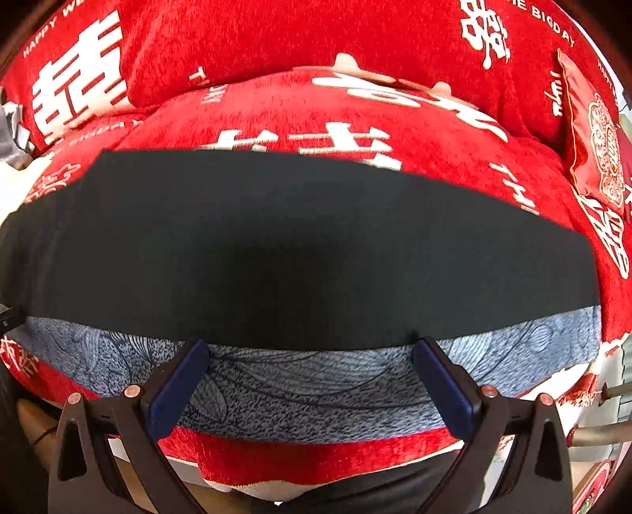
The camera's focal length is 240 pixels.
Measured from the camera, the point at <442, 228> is 145 millimetres away.
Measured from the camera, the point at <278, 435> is 101 millimetres away.
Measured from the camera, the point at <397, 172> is 163 millimetres away.
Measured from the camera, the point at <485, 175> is 200 millimetres away.
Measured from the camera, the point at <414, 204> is 152 millimetres away.
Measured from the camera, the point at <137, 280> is 121 millimetres away.
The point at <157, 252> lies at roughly 129 millimetres from the camera.
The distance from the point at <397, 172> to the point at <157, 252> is 174 millimetres.
